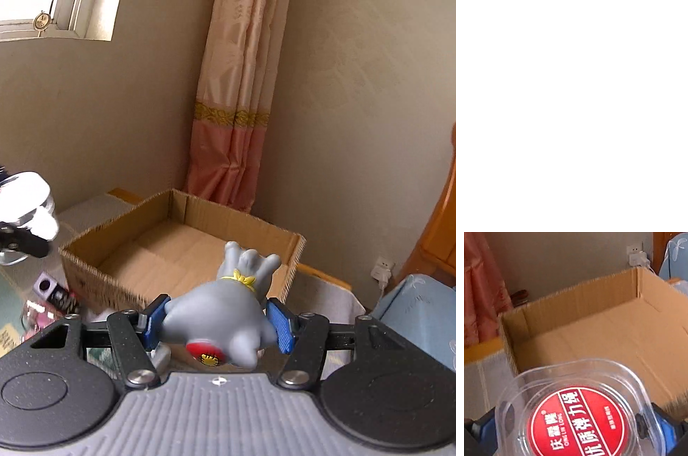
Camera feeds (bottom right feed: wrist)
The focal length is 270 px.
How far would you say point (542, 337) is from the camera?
42.2 cm

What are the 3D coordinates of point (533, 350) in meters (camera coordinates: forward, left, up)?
(0.402, 0.064, -0.011)

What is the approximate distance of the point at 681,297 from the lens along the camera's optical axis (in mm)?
358

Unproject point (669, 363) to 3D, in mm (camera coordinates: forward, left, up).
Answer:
(344, -125, -27)

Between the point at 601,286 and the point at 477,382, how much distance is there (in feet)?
0.809

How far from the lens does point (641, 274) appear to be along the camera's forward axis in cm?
43.4

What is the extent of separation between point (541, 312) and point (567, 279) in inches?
31.49

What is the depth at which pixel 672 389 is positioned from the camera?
314 millimetres

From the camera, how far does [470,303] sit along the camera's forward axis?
711mm

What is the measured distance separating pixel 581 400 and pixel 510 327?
0.290 meters

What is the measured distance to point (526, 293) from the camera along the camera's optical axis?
1.100 m

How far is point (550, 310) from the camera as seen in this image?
412mm

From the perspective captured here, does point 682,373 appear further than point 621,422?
Yes

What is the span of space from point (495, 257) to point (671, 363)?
0.865 m

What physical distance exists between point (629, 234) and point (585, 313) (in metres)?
0.846

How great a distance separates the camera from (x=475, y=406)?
350 mm

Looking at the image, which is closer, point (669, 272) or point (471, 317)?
point (471, 317)

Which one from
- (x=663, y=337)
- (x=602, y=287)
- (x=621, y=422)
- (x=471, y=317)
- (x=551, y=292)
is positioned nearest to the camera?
(x=621, y=422)

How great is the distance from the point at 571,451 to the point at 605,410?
1.01 inches

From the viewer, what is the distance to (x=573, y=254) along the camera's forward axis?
1.104m

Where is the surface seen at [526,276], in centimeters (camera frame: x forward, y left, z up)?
(109.1, 20.7, 28.3)

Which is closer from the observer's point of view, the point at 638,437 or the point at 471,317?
the point at 638,437

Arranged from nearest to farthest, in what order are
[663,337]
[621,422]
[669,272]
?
[621,422] → [663,337] → [669,272]
